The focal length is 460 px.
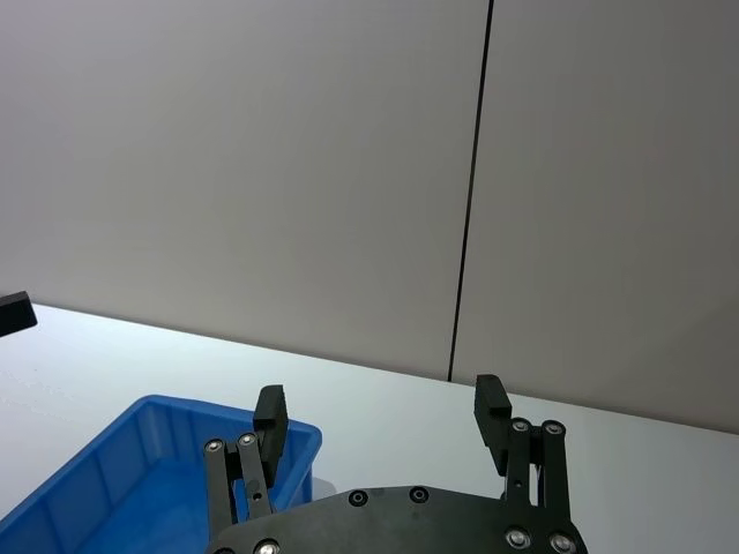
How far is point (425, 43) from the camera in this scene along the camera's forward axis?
0.44 metres

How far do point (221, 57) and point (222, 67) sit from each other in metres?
0.01

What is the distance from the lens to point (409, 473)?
43.3 cm

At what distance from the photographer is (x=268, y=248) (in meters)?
0.58

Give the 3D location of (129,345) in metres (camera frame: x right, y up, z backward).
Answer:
(-0.326, -0.094, -0.621)

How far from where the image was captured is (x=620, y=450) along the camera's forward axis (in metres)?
0.46

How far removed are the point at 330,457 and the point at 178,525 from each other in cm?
14.6

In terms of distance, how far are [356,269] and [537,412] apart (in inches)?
10.48

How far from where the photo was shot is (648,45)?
0.39 meters

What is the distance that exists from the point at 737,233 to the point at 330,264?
1.361ft

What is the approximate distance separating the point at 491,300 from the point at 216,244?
0.36m

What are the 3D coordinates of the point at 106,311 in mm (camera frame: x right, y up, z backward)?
(-411, -53, -715)

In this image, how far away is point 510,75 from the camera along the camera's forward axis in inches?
16.91

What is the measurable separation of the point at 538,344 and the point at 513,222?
0.482ft

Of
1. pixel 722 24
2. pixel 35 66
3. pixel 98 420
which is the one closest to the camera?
pixel 722 24

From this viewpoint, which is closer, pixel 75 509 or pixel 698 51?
pixel 75 509

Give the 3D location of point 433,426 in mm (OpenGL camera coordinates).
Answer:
(72, -162, -493)

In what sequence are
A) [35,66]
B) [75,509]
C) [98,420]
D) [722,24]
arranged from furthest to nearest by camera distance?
1. [35,66]
2. [98,420]
3. [722,24]
4. [75,509]

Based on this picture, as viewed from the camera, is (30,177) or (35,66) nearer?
(35,66)

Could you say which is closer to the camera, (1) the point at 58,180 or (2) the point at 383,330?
(2) the point at 383,330

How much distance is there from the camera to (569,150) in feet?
1.43

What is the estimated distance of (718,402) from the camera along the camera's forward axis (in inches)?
18.79

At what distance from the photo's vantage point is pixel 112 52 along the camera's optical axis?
546 mm
